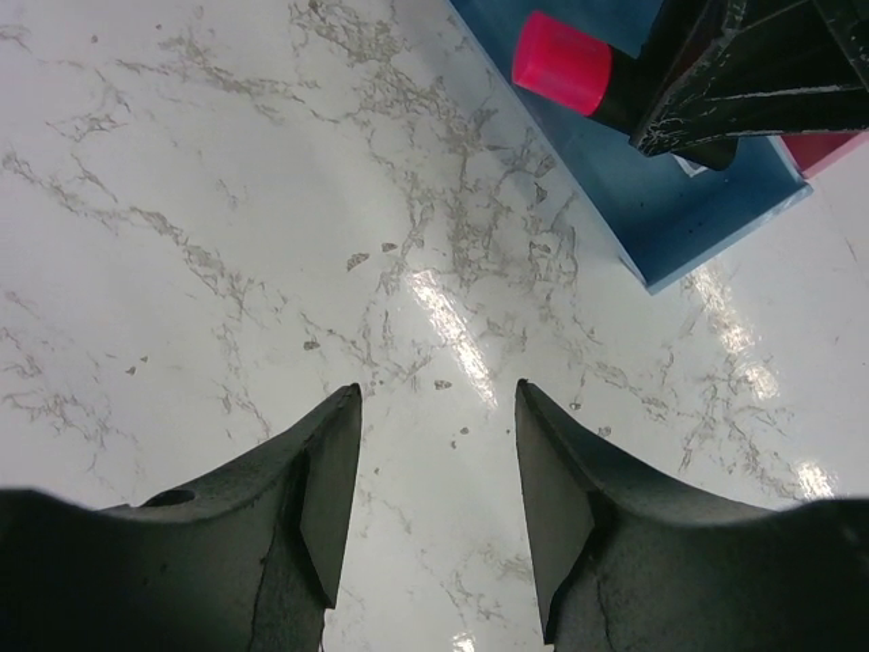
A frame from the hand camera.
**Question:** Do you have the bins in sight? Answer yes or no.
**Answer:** yes

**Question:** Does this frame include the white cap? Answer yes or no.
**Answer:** no

